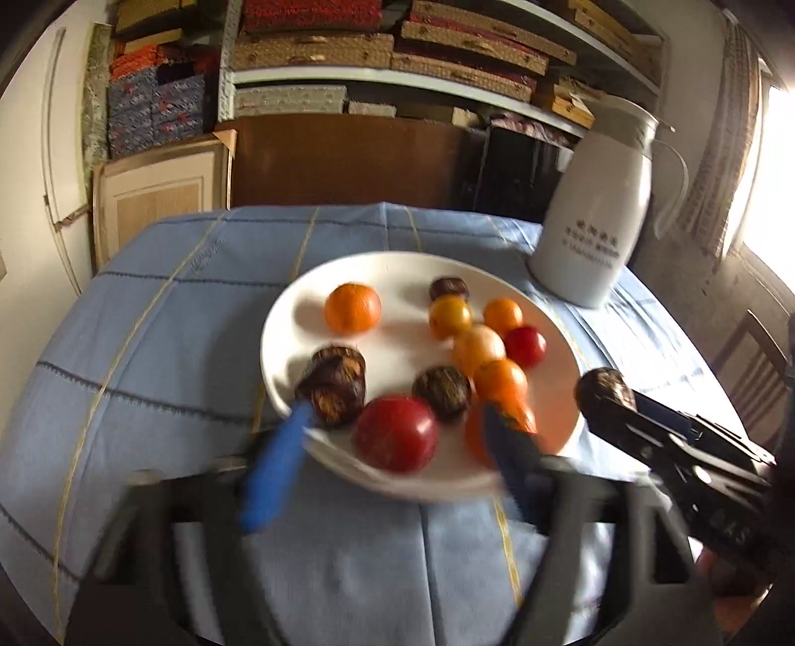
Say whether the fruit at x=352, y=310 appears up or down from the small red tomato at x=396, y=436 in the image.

up

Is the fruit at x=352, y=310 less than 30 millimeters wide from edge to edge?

nope

